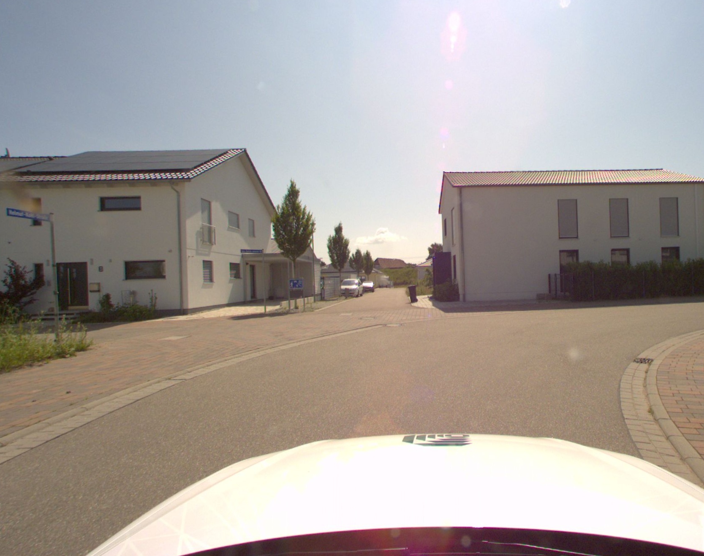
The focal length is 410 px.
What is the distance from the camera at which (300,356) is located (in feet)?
27.7

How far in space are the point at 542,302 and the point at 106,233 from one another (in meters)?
20.0

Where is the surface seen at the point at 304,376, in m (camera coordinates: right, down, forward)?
(-0.68, 1.53, 6.71)

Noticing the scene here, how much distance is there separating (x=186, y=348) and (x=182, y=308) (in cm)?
1098

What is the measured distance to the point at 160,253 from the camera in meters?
20.6

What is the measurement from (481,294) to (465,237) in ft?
10.1

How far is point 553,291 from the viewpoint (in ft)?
65.9

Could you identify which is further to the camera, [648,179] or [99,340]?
[648,179]

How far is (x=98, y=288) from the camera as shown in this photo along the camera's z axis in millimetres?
20917

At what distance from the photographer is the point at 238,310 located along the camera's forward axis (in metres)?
21.5

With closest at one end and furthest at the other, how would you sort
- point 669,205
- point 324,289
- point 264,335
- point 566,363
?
1. point 566,363
2. point 264,335
3. point 669,205
4. point 324,289

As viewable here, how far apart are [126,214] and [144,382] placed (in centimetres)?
1619

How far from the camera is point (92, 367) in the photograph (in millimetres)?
8270

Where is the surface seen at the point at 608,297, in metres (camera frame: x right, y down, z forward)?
(12.09, 0.92, 17.34)

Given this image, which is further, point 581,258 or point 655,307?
point 581,258

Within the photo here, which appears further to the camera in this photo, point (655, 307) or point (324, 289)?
point (324, 289)

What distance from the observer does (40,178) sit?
2153cm

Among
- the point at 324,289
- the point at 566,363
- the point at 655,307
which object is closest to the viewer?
the point at 566,363

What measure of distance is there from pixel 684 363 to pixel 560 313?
26.7 feet

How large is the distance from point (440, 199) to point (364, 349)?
21.0 m

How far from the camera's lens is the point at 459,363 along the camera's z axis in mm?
6993

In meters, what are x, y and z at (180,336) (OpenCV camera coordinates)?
(-4.46, 1.57, 12.21)

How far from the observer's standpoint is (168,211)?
2051cm
